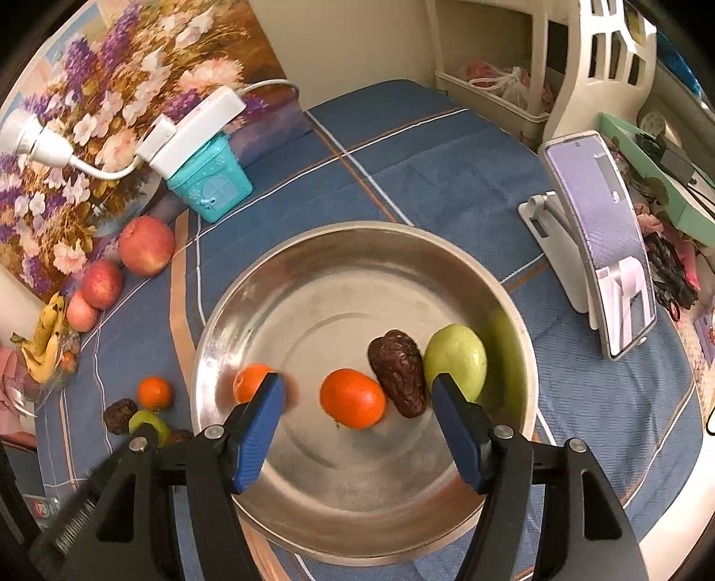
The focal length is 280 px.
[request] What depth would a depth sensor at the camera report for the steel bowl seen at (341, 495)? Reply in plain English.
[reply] The scene depth at the steel bowl seen at (341, 495) is 15.4 centimetres.
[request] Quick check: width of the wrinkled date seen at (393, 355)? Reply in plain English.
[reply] The wrinkled date seen at (393, 355) is approximately 2.7 centimetres in width.
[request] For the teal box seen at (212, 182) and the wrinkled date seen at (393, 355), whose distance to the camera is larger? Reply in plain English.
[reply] Between the teal box seen at (212, 182) and the wrinkled date seen at (393, 355), the greater distance from the camera belongs to the teal box.
